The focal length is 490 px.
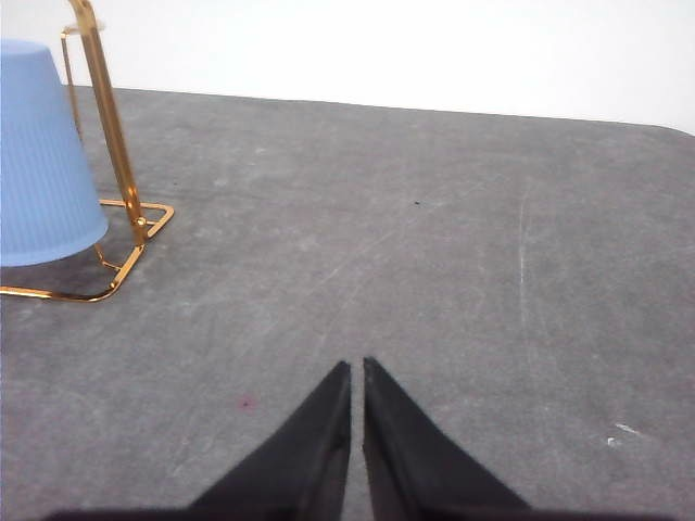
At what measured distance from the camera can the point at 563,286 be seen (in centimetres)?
35.6

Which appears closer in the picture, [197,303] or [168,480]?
[168,480]

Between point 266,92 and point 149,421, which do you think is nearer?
point 149,421

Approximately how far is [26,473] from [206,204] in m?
0.257

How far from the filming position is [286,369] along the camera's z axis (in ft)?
0.905

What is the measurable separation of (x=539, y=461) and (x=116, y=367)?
0.225m

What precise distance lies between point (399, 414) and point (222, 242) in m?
0.312

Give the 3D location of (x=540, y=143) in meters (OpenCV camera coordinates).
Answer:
(0.225, -0.142, 0.605)

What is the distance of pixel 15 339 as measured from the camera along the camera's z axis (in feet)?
0.935

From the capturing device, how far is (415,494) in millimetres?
69

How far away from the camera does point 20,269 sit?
33.9 cm

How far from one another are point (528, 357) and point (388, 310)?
90 mm

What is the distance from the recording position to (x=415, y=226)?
1.371 feet

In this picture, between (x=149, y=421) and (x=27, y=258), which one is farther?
(x=27, y=258)

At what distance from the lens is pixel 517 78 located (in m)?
0.662

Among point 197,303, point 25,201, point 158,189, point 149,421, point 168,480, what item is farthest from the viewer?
point 158,189

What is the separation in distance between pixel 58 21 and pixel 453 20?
52.3 centimetres

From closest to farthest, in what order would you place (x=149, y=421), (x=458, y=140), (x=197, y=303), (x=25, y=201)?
(x=149, y=421), (x=25, y=201), (x=197, y=303), (x=458, y=140)

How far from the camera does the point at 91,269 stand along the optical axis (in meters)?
0.343

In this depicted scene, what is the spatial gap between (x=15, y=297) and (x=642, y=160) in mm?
625

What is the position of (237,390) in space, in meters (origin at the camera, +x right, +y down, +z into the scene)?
(-0.064, 0.070, 0.262)

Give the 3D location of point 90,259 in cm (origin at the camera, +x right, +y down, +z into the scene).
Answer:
(-19.0, 0.1, 35.2)

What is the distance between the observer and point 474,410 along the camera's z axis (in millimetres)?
259
